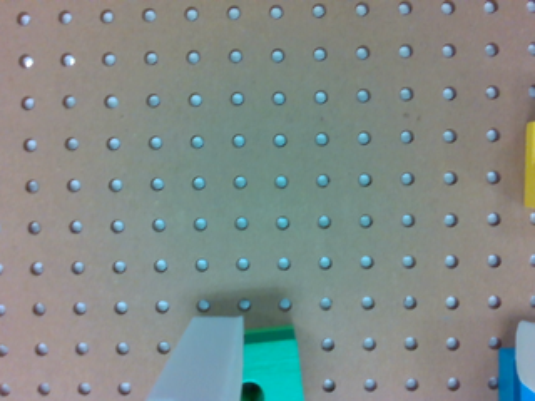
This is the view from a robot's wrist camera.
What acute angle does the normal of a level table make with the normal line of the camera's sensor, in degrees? ~3°
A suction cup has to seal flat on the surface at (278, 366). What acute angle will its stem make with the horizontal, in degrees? ~89°
